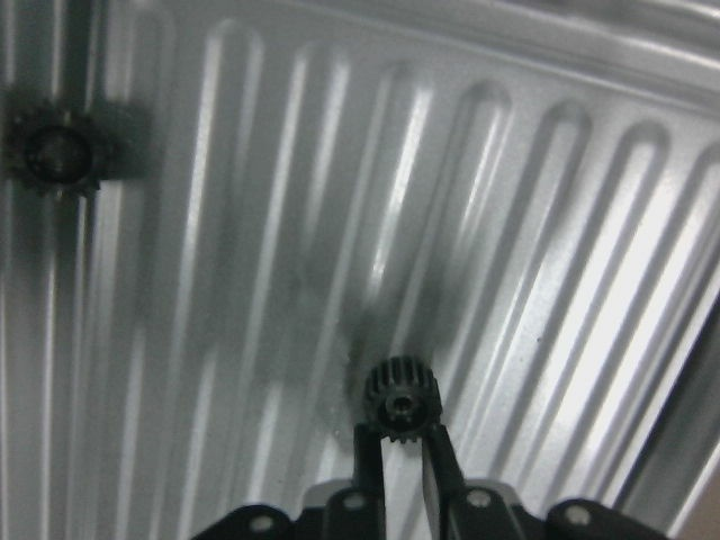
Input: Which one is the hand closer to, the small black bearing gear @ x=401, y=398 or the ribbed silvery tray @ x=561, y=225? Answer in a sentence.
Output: Go with the small black bearing gear.
